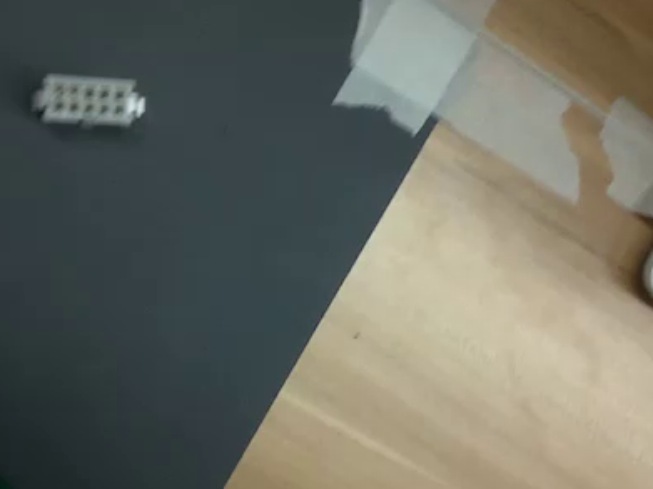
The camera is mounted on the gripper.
which one is more distant the spot at (475, 52) or the small ridged block located at (92, 102) The spot at (475, 52)
What distance separates the spot at (311, 114) from the camera? Roughly 32.8cm
How far does the spot at (194, 264) lie from the point of view of this shot? Roughly 32.2cm
